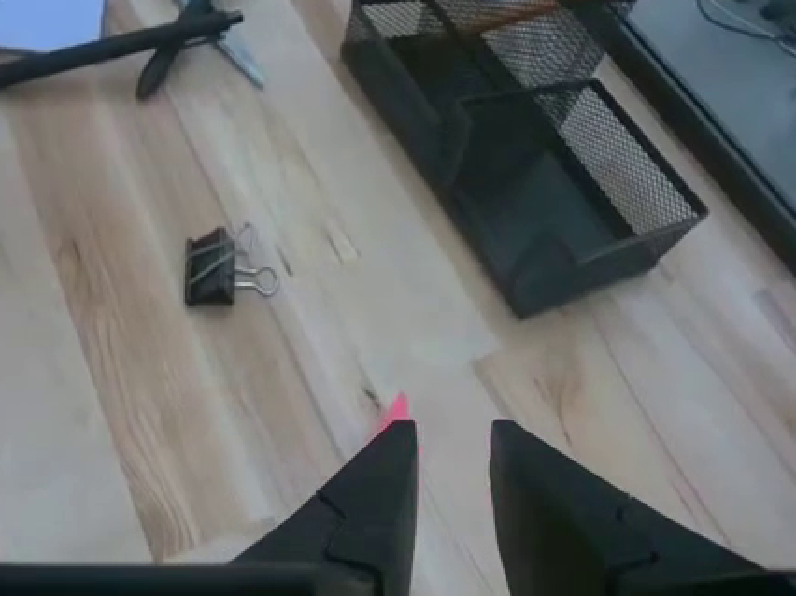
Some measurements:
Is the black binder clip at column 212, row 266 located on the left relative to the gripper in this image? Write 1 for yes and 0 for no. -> 1
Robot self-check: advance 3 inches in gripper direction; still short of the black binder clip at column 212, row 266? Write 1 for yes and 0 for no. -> 1
